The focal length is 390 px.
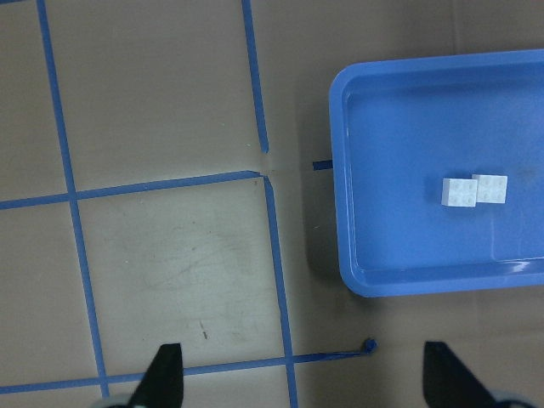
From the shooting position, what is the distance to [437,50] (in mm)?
458

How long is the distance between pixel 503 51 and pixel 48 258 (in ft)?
1.98

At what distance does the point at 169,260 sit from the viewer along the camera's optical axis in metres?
0.49

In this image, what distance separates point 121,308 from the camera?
495mm

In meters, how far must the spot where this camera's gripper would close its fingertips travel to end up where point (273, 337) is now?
0.35

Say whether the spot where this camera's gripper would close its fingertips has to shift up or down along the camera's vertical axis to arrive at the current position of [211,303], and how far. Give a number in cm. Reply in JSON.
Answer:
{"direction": "down", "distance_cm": 6.8}

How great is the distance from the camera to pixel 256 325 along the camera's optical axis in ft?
1.62

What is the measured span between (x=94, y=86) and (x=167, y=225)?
0.614ft

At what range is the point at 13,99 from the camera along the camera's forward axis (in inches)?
18.57

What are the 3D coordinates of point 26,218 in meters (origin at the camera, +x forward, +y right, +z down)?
(0.485, -0.308, 0.019)

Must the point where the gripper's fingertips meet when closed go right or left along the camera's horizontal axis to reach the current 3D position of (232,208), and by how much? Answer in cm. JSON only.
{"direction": "left", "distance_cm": 6.5}

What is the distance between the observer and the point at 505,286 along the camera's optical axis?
457mm

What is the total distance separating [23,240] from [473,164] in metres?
0.56

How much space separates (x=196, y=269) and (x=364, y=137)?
260 millimetres

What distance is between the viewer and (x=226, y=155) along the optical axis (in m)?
0.47

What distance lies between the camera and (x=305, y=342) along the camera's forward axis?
496 millimetres

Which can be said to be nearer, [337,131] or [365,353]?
[337,131]

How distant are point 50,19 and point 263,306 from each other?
1.403ft

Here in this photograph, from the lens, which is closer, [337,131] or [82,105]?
[337,131]

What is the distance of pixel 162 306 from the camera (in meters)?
0.49

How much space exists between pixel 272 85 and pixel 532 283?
38.2 centimetres

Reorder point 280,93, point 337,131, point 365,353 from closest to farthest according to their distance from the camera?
1. point 337,131
2. point 280,93
3. point 365,353

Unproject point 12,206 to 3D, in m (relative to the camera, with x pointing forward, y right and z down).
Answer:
(0.484, -0.326, 0.004)

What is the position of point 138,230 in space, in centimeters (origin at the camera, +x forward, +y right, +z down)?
(48.5, -17.0, 3.4)

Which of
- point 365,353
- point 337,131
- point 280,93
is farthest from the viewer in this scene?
point 365,353

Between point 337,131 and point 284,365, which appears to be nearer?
point 337,131

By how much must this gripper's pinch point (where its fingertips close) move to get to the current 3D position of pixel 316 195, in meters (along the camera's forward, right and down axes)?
(0.317, 0.038, -0.068)
